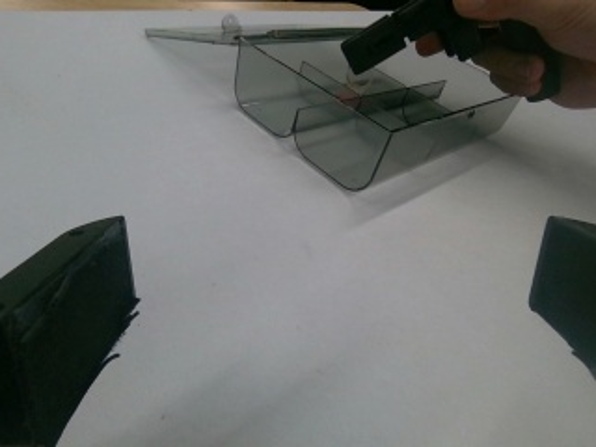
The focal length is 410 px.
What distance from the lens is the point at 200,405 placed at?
0.412 ft

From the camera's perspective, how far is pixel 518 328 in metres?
0.184

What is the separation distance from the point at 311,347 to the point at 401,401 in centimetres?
3.6

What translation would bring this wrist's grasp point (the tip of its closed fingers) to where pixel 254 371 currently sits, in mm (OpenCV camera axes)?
(-22, 49, 26)

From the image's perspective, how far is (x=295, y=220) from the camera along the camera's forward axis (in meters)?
0.204

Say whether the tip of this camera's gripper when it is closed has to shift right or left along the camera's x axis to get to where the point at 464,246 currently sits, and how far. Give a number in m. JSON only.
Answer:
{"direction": "right", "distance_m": 0.083}

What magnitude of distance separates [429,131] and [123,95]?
0.189 m

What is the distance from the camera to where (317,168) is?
0.243 m

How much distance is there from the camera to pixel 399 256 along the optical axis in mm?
202

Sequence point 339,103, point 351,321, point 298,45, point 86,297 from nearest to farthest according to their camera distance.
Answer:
point 86,297 → point 351,321 → point 339,103 → point 298,45

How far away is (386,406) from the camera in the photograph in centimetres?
14.1

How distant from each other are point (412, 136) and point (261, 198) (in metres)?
0.087

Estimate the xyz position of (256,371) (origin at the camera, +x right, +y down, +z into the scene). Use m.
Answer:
(-0.015, 0.051, 0.139)

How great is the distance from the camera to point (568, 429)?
5.96 inches

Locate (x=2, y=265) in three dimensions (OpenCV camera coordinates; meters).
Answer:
(-0.108, 0.015, 0.145)

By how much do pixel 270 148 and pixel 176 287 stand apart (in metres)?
0.121

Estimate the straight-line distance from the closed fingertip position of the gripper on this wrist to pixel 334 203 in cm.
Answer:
11.1

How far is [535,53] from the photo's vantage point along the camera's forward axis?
10.55 inches

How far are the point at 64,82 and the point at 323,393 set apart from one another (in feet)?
0.796

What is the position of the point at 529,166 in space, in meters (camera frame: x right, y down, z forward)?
(0.180, -0.044, 0.317)

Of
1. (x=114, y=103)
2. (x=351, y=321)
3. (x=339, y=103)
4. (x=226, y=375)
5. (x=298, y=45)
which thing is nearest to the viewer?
(x=226, y=375)

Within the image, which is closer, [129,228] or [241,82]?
[129,228]

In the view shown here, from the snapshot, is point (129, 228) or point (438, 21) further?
point (438, 21)

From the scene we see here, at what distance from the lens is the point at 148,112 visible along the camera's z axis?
0.247 metres

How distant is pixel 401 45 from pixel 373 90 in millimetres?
74

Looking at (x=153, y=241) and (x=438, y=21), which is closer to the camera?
(x=153, y=241)

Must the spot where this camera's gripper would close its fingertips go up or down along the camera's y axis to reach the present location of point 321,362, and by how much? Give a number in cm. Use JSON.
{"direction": "down", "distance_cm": 4.9}
